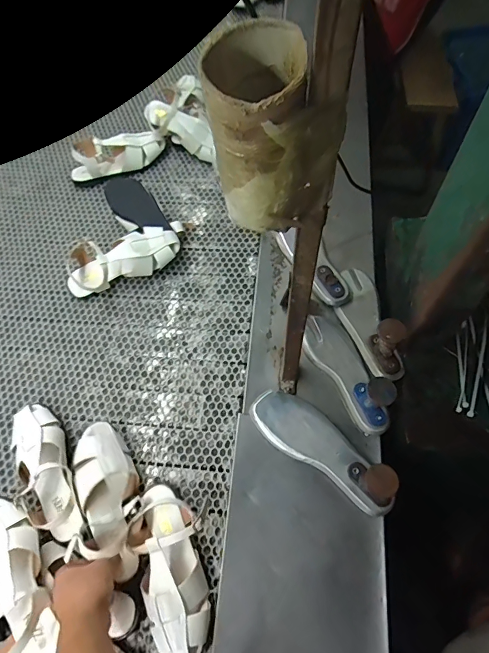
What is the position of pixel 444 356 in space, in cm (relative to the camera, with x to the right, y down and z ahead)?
(36.1, 5.5, 75.4)

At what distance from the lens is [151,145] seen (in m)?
1.070

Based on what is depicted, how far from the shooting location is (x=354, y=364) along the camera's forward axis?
2.485ft

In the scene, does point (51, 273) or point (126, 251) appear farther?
point (51, 273)

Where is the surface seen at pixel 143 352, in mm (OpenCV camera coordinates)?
(-202, 53, 838)

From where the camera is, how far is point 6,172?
3.705 feet

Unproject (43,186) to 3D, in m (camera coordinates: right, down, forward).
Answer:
(-0.528, -0.367, 1.097)

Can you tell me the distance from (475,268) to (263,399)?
385mm

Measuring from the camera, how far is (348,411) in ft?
2.414

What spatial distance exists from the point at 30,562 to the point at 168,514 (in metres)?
0.203

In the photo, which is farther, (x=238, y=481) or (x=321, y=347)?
(x=321, y=347)

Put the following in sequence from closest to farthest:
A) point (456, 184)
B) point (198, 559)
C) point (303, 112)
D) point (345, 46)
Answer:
point (345, 46)
point (303, 112)
point (456, 184)
point (198, 559)

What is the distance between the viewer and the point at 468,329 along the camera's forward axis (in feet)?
2.569

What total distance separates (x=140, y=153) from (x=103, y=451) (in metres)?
0.751

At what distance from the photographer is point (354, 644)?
1.933 feet

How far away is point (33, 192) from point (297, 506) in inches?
39.06

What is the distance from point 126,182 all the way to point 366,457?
0.750 meters

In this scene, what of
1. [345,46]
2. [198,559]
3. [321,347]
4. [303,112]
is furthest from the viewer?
[321,347]

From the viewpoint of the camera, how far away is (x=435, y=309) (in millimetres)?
629

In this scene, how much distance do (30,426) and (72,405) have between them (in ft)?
0.291

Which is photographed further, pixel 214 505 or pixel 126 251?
pixel 126 251

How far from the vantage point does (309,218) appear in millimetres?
394

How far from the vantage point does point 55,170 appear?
1.118 metres
